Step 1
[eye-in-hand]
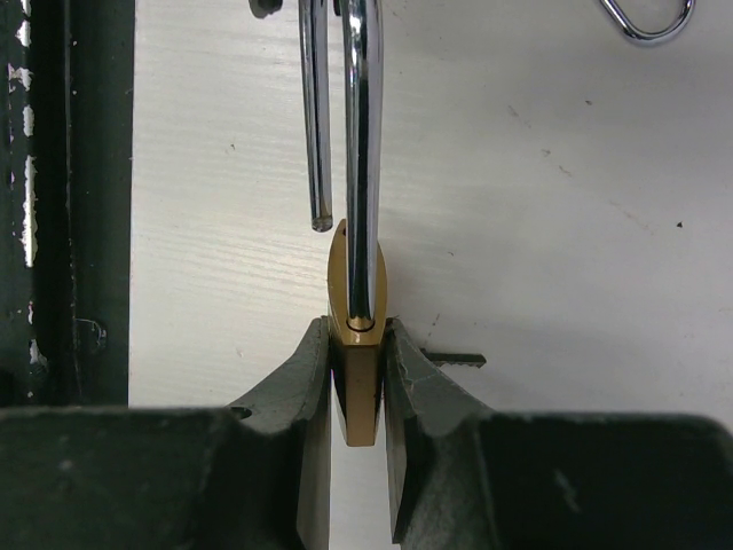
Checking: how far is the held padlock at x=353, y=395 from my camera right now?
11.4 cm.
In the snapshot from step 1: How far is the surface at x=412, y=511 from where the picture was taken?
6.7 cm.
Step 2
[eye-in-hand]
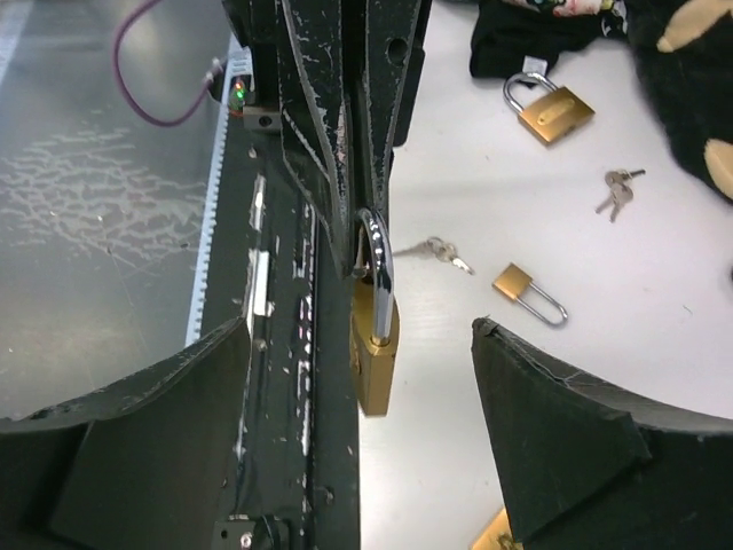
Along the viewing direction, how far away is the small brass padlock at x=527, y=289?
43.0 cm.
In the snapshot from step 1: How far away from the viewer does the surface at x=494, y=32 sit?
15.2 cm.
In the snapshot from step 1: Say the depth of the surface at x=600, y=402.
16.5 cm.
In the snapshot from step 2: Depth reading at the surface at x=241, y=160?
52.5 cm.
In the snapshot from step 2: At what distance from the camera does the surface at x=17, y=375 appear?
44.8 cm.
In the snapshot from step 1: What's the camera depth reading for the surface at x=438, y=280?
16.8 cm.
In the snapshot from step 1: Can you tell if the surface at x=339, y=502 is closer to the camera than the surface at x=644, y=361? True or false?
False.
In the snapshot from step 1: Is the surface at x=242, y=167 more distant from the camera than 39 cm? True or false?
False.
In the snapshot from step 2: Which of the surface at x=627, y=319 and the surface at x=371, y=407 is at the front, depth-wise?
The surface at x=371, y=407.
